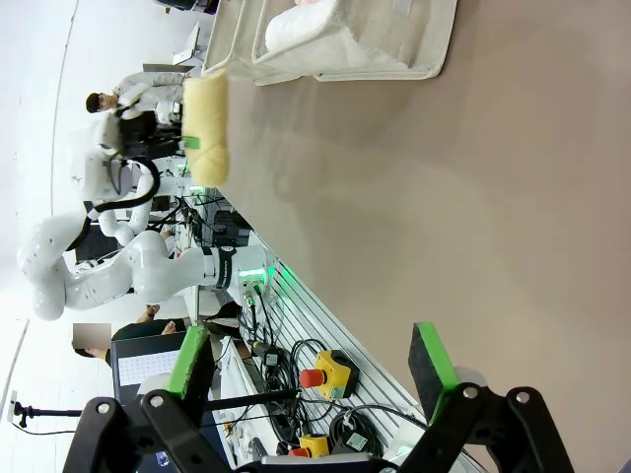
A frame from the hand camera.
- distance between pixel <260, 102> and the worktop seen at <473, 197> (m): 0.626
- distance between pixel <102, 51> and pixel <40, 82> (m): 0.757
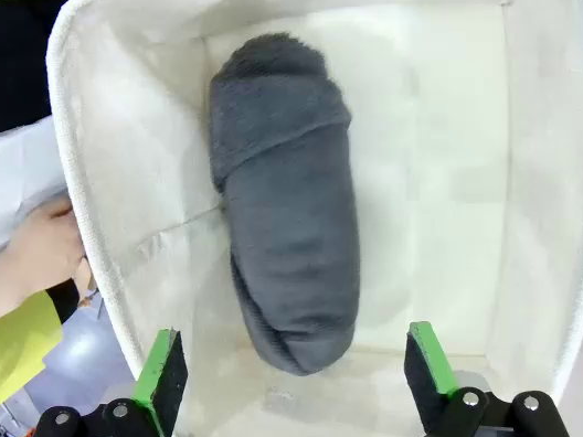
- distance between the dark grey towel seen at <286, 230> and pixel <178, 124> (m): 0.090
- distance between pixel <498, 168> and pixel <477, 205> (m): 0.029
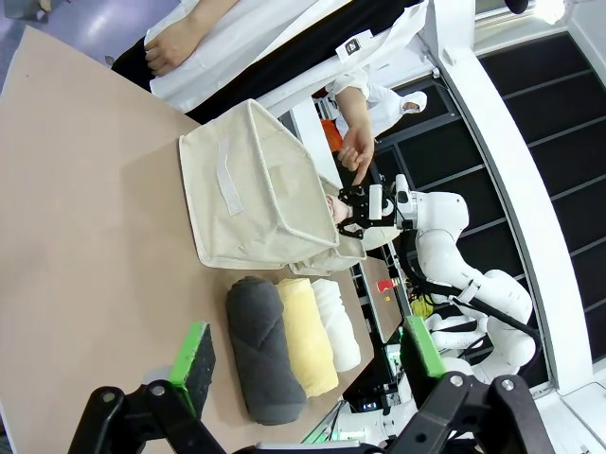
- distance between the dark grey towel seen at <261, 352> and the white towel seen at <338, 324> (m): 0.333
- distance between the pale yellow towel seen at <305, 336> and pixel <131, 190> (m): 0.369
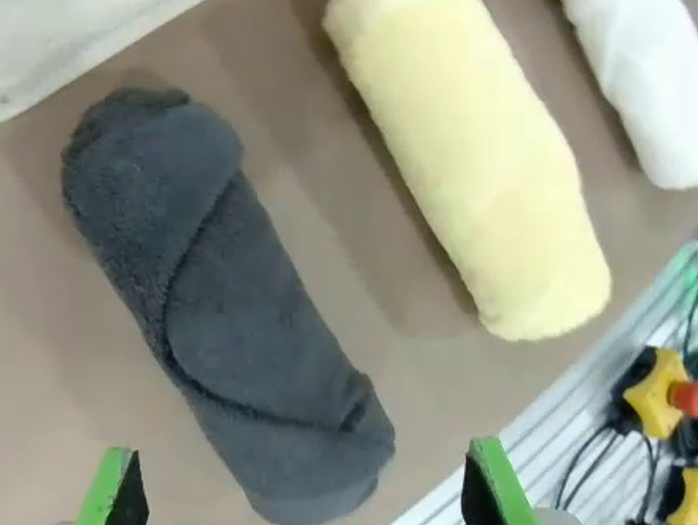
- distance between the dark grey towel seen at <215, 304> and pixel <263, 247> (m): 0.032
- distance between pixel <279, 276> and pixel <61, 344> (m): 0.119
